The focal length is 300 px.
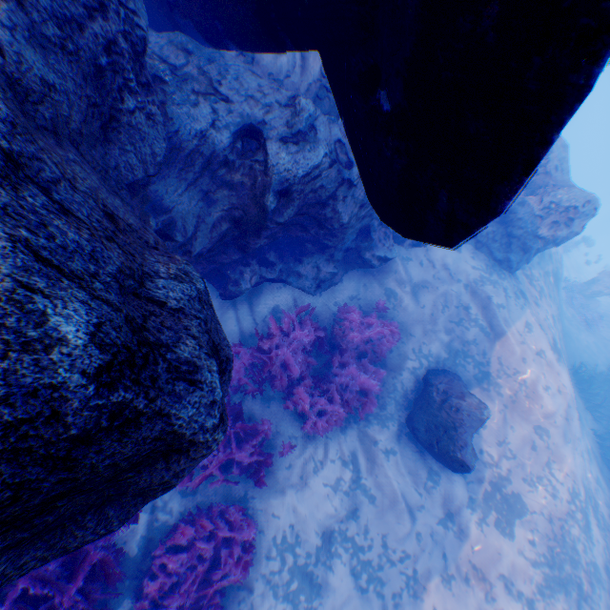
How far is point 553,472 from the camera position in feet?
26.4

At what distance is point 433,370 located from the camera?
8164 mm

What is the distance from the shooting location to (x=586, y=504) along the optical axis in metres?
8.51

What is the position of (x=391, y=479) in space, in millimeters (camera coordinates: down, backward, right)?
(3963, -6910, 1954)

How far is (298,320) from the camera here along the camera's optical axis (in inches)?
294

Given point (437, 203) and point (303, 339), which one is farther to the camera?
point (303, 339)

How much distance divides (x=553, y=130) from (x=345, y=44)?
1.61 meters

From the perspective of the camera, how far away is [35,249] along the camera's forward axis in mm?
1446

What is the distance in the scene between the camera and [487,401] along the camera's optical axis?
8.35m

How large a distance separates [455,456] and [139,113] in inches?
288

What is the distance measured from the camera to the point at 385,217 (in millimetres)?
2629

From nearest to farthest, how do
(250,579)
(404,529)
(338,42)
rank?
(338,42) < (250,579) < (404,529)

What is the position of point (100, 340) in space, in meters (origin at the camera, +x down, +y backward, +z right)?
(0.17, -1.47, -0.98)

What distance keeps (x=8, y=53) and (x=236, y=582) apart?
702cm

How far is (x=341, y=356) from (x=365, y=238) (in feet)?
9.64

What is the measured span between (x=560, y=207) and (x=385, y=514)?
10.1 metres

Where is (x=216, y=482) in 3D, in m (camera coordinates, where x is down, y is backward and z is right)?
(3.04, -5.21, -1.51)

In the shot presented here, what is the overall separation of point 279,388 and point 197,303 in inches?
184

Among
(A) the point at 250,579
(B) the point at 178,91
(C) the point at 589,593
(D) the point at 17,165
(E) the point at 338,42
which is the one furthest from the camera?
(C) the point at 589,593

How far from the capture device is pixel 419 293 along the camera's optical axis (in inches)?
348

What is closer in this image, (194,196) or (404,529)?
(194,196)

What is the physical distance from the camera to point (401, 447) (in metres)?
7.34

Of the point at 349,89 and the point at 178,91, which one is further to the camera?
the point at 178,91
